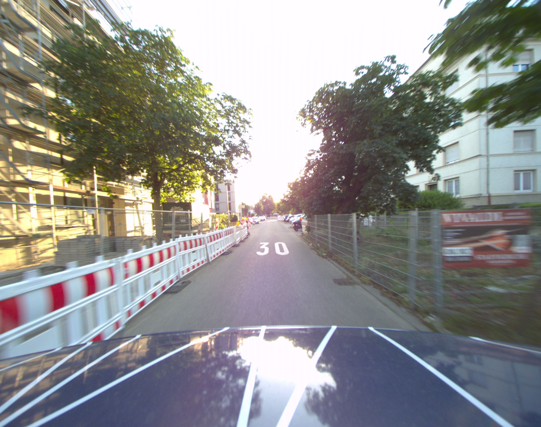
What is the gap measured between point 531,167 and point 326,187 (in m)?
18.8

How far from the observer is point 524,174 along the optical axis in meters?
16.8

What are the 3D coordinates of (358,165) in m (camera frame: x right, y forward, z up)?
(3.33, 8.11, 1.81)

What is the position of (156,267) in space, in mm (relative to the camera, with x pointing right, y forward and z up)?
(-2307, 4076, -1093)

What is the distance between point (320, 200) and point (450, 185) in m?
17.0

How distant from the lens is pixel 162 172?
11181mm

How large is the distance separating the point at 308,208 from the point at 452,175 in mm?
16383

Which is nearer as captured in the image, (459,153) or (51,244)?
(51,244)

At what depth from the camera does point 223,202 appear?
6086 cm

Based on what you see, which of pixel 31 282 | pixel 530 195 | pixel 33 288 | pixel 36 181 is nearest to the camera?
pixel 33 288

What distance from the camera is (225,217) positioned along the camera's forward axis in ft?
128

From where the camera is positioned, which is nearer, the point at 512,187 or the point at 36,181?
the point at 36,181

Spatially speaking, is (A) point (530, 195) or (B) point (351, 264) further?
(A) point (530, 195)

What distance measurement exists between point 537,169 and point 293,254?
69.2 feet

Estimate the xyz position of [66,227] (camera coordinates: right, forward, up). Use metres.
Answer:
(-10.63, 10.45, -0.73)

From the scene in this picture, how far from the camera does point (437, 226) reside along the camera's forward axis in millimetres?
3062

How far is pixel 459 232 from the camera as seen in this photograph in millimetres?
3041

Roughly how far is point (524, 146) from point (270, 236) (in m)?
20.5

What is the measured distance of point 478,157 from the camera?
16.7 meters

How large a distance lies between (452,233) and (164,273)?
5.18 metres

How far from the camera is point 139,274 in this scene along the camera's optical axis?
3.44 metres

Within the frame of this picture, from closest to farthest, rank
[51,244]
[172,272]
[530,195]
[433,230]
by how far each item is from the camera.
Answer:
[433,230]
[172,272]
[51,244]
[530,195]

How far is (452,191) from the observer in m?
19.3
